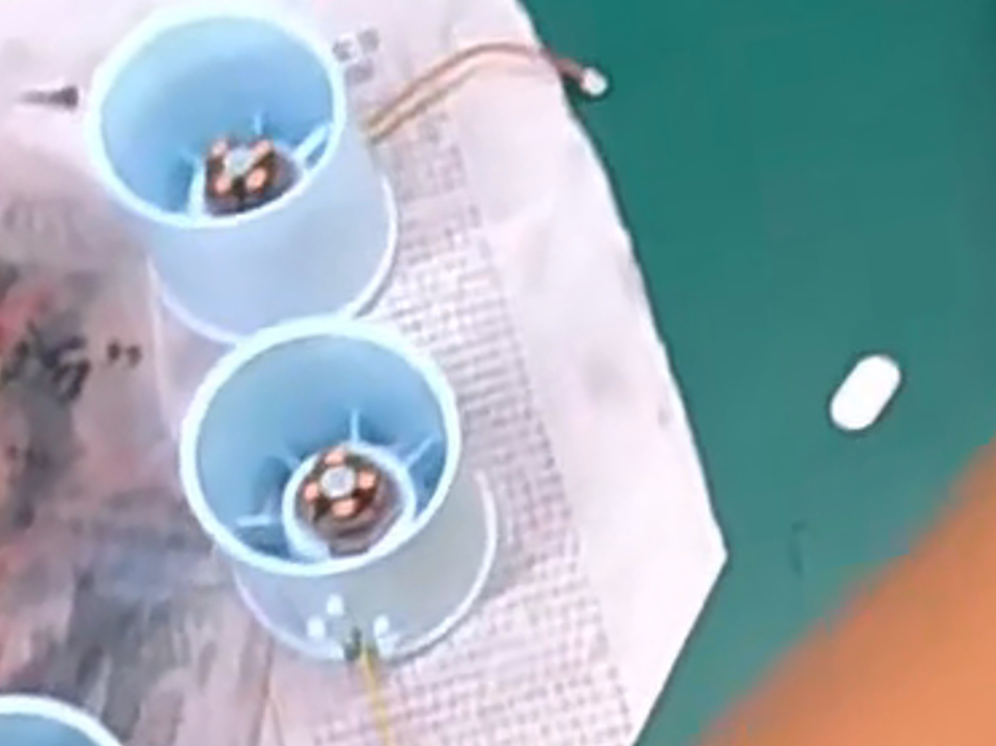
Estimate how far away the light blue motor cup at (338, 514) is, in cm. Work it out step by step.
Edge pixels: (334, 319), (334, 666)
Actual size ≈ 6.9 cm
Apparent size = 666 - 319 = 347 px
Focal length ≈ 1810 px
Distance = focal length · actual size / apparent size = 1810 · 6.9 / 347 = 36.0 cm
